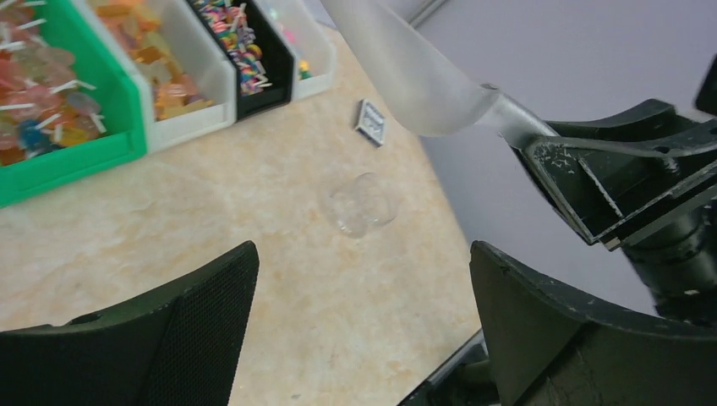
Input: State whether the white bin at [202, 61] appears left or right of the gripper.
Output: left
